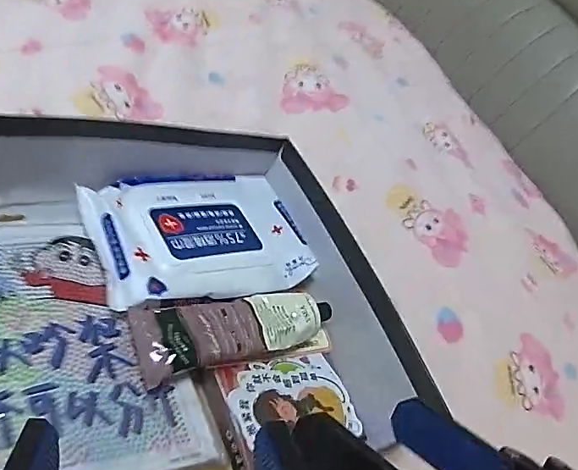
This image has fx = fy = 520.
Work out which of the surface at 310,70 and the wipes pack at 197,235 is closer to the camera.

In the comparison between the surface at 310,70 and the wipes pack at 197,235, the closer to the camera is the wipes pack at 197,235.

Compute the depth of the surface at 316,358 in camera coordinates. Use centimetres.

Measured from the camera, the surface at 316,358 is 35.2 centimetres away.

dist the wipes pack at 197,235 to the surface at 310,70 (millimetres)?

The wipes pack at 197,235 and the surface at 310,70 sit about 359 millimetres from each other.

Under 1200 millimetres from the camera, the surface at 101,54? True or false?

True.

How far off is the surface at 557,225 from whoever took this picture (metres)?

Relative to the camera, the surface at 557,225 sits at a depth of 0.639 metres.

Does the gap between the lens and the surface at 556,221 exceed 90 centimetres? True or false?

False.

